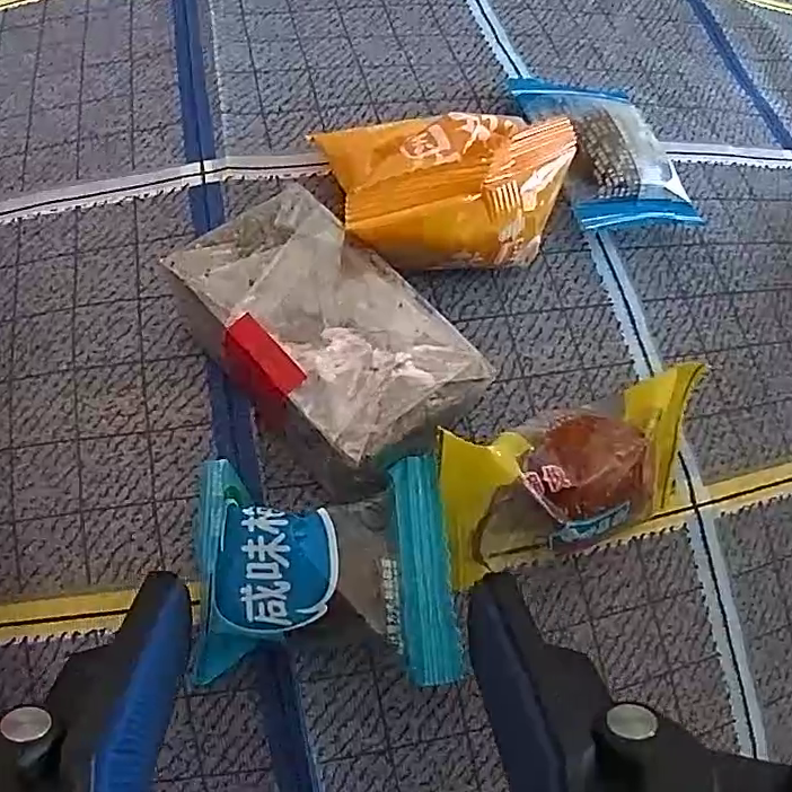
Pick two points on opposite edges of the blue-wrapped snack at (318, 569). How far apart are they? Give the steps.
Physical span ≈ 4.5 cm
Edges: (199, 569), (449, 569)
Span in pixels = 449 − 199 = 250 px
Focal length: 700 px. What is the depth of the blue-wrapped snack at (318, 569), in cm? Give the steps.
Distance from the camera = focal length × physical span / span in pixels = 700 × 4.5 / 250 = 12.6 cm
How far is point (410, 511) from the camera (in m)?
0.122
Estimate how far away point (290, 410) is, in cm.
12.8
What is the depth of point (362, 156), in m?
0.158
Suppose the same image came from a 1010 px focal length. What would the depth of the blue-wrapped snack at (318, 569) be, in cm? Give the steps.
Distance from the camera = focal length × physical span / span in pixels = 1010 × 4.5 / 250 = 18.2 cm
